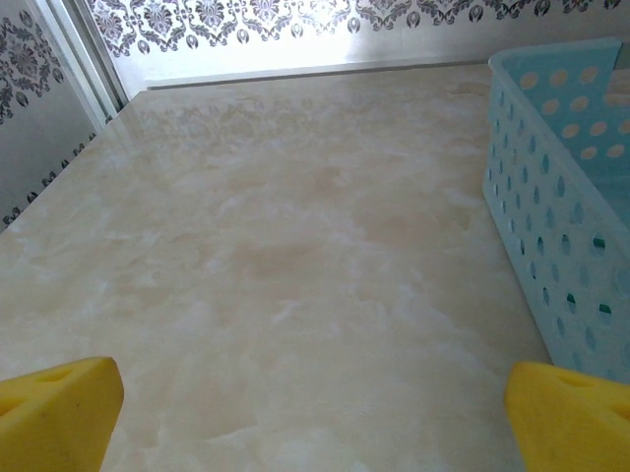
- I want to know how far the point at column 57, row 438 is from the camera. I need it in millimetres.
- Looks like 73 mm.
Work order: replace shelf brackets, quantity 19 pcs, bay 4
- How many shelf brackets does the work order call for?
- 19 pcs
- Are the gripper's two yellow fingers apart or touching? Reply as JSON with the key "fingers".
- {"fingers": "apart"}
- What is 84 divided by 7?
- 12
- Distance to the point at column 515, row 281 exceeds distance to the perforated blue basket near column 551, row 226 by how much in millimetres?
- 51 mm.
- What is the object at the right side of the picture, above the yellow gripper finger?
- It is a light blue plastic basket with holes in its sides.
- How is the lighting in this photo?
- Rather dim, with some glare at the top
